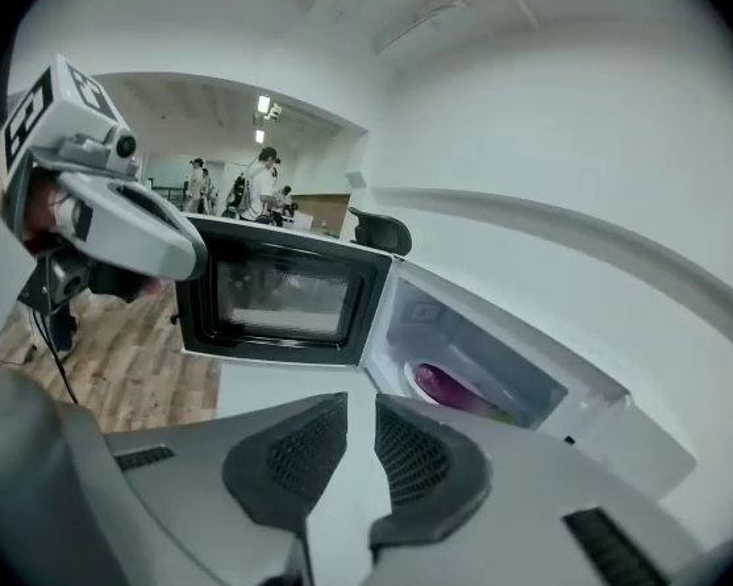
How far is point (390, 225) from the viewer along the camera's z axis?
70.9 centimetres

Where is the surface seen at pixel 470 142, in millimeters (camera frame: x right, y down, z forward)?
(762, -1104, 1164)

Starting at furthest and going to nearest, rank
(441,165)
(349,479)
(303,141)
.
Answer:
(303,141) → (441,165) → (349,479)

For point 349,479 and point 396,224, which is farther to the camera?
point 396,224

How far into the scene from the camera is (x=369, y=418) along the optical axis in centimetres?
30.9

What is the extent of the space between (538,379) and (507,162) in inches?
50.82

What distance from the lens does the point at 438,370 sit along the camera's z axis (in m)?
0.319

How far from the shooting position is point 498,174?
3.359 feet

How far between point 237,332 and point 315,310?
0.488 ft

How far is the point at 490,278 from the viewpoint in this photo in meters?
1.208

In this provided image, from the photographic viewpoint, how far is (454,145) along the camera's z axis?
1.285 m

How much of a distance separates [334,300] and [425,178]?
5.477ft

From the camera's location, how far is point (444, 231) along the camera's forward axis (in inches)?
60.71

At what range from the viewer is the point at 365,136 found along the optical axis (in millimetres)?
2085

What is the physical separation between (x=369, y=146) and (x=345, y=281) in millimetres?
2474

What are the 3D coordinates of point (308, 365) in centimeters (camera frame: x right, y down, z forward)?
(-11.6, 14.4, 37.3)

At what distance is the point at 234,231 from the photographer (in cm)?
24.5

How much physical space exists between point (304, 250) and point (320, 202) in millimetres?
3754

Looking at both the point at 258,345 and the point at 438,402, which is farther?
the point at 258,345

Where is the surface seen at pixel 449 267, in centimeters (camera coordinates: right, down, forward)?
(65.2, -19.9, 149.1)

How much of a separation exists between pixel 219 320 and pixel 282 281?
0.137 metres

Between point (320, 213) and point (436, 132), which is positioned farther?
point (320, 213)

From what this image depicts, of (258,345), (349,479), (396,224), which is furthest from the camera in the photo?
(396,224)
